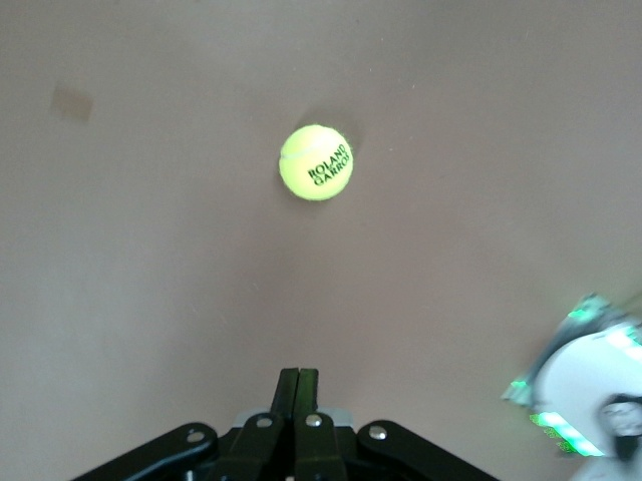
What distance separates point (x=26, y=455) from point (x=128, y=194)?
A. 33.5 cm B. 14.1 cm C. 21.8 cm
A
Tell me how far into the scene point (x=598, y=337) sits, measured from the camera.
A. 35.8 cm B. 54.8 cm C. 23.3 cm D. 15.2 cm
B
Please report the distance between the lens and point (x=26, y=455).
A. 44.3 cm B. 30.4 cm
A
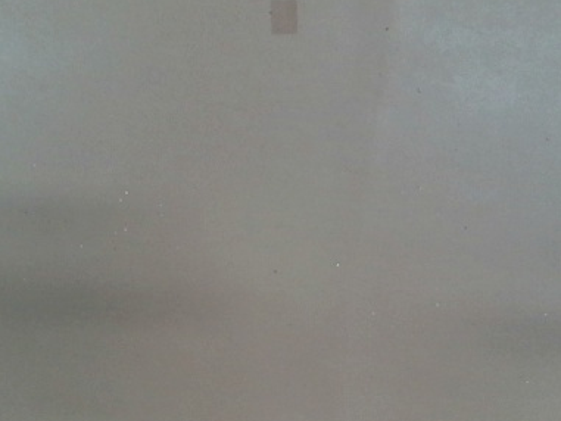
What distance separates point (x=443, y=218) from point (x=446, y=284)?
A. 4.1 cm B. 6.8 cm
B
Tell me how far into the scene point (x=224, y=405) sits, measured from the camera.
A. 28.0 cm B. 59.2 cm
B
Please report the distance between the lens and point (x=184, y=37).
A. 53.7 cm B. 79.3 cm
A
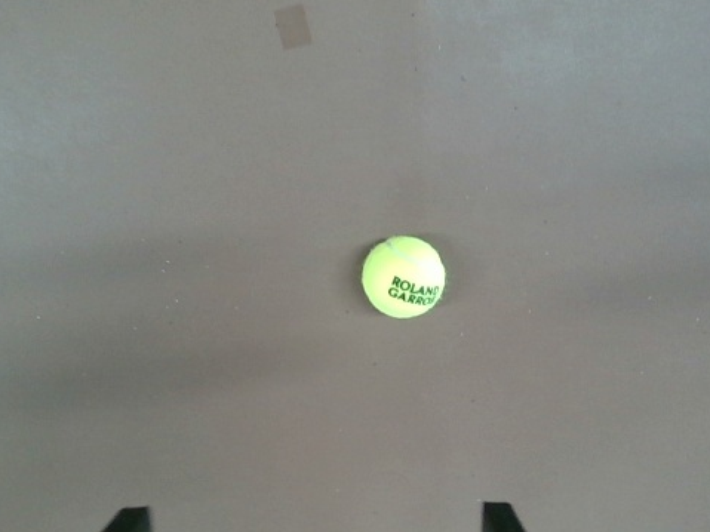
What distance separates point (x=21, y=285) from point (x=260, y=119)?
A. 190.2 cm B. 26.1 cm C. 50.7 cm D. 98.2 cm
B
Tell me how far into the scene point (x=552, y=125) sits, measured from the camera.
A. 49.4 cm B. 25.5 cm C. 95.4 cm
A
Please report the distance between the lens and point (x=252, y=381).
A. 53.7 cm B. 25.5 cm
A
